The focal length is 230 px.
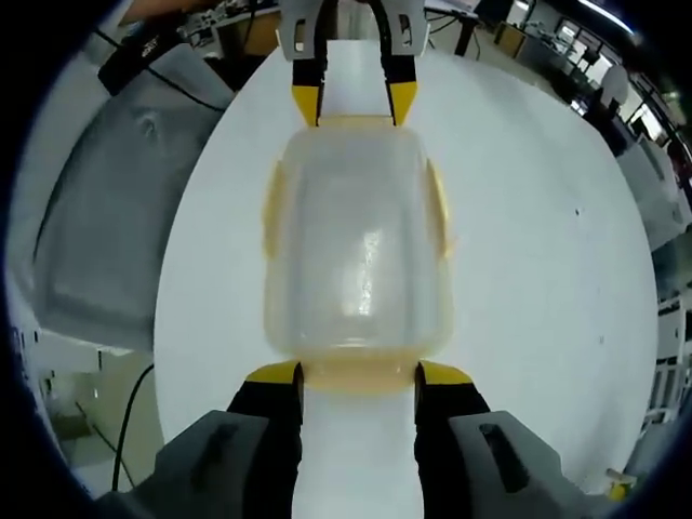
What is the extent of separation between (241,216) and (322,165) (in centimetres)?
10.0

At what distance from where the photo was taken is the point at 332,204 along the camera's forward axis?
0.204 meters

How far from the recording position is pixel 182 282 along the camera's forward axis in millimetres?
196

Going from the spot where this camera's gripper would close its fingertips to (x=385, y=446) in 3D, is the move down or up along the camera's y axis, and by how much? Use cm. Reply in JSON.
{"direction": "down", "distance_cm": 11.0}

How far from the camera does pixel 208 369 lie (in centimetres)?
17.2

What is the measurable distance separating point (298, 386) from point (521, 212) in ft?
0.971

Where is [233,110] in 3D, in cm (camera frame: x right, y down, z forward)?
(-20.2, -25.2, 27.7)

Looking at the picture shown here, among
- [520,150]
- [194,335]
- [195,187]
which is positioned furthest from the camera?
[520,150]

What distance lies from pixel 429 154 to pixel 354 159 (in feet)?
0.330

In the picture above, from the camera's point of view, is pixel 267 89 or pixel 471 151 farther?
pixel 267 89

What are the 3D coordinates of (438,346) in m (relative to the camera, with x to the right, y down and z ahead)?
(0.074, 0.074, 0.184)

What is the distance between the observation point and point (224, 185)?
0.755ft

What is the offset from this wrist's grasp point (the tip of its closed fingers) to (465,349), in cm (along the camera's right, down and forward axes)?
(9.0, 2.5, 5.5)

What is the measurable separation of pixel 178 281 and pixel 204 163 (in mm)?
163

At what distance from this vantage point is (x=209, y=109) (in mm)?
282

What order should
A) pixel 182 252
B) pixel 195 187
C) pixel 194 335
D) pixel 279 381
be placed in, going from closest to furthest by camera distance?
pixel 279 381
pixel 194 335
pixel 182 252
pixel 195 187

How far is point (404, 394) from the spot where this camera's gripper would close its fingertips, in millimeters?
80

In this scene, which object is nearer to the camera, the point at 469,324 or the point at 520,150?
the point at 469,324

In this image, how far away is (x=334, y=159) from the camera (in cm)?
21.6

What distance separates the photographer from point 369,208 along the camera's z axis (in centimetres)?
20.2

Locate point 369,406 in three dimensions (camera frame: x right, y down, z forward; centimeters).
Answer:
(1.2, 12.3, 16.9)

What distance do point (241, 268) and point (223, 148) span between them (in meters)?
0.185

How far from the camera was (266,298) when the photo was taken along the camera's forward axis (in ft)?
0.636

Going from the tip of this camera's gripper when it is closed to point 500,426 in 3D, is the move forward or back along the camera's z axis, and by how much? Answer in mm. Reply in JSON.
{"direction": "back", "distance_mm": 79}

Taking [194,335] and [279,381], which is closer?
[279,381]

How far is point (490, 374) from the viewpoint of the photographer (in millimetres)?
175

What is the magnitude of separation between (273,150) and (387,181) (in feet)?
0.486
